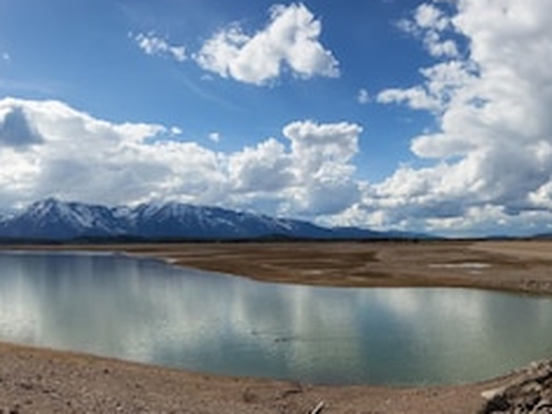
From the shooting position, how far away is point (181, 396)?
38.3 metres

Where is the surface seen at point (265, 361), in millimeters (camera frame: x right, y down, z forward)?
(-844, 9916, 48478)

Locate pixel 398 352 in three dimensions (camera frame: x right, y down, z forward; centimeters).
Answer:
(790, 960, 5111)

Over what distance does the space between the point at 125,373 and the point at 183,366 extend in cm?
521

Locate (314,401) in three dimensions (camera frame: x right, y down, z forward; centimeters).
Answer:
(177, 964, 3784)

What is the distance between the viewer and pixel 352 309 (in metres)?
73.2

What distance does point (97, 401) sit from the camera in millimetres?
34715

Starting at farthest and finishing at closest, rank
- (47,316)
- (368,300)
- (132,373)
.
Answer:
(368,300) > (47,316) > (132,373)

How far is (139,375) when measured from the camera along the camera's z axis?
4242 cm

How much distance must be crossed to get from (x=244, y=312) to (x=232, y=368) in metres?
25.2

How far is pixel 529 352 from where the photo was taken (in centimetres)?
5209

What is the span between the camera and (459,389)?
122ft

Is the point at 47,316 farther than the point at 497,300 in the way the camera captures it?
No

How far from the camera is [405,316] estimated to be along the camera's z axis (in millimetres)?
68668

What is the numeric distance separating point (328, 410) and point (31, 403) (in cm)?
1364

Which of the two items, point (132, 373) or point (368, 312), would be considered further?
point (368, 312)

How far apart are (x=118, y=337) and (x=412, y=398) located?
88.8ft

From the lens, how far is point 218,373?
45.2 meters

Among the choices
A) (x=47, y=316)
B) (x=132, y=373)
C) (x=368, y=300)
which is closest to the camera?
(x=132, y=373)

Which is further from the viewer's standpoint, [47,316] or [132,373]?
[47,316]

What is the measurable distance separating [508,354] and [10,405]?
33.1 m

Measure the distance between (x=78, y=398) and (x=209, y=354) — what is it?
16561 millimetres

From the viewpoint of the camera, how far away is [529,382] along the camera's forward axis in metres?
32.1
